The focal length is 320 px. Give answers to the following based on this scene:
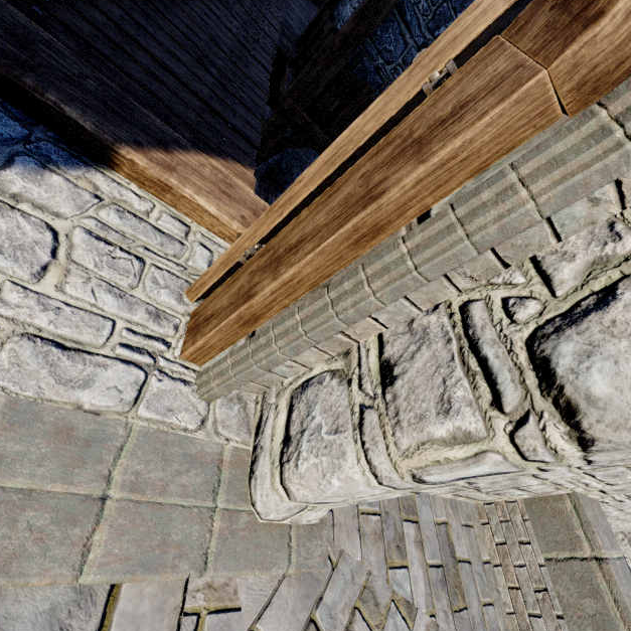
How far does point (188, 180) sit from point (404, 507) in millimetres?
3249

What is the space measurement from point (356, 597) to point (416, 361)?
5.82ft

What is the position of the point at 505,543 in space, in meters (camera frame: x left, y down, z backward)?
(-2.05, 2.45, -3.46)

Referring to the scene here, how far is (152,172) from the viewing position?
221 centimetres

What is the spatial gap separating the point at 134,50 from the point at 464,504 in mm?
5403

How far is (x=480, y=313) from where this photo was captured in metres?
1.27

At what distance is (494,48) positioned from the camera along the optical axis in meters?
1.00

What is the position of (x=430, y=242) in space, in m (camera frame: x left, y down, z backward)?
(-0.38, -0.24, -1.06)

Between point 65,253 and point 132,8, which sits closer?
point 65,253

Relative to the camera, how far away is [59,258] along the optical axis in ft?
5.59

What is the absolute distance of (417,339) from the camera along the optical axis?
143 cm

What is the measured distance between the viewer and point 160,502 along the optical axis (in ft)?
5.02

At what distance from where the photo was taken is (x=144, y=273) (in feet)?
6.62

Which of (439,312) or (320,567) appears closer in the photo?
(439,312)

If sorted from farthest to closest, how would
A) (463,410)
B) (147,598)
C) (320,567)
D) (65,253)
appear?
(320,567), (65,253), (147,598), (463,410)

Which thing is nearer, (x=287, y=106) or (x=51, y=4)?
(x=51, y=4)

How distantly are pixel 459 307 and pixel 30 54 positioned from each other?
2.77m

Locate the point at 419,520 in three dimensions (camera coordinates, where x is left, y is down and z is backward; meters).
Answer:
(-0.95, 1.87, -2.94)

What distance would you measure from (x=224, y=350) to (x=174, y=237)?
1.02 m

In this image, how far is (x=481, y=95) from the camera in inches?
37.5

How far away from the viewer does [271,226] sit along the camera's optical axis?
5.52 ft

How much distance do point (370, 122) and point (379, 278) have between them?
0.67 metres

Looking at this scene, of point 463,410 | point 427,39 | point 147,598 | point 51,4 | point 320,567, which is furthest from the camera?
point 427,39
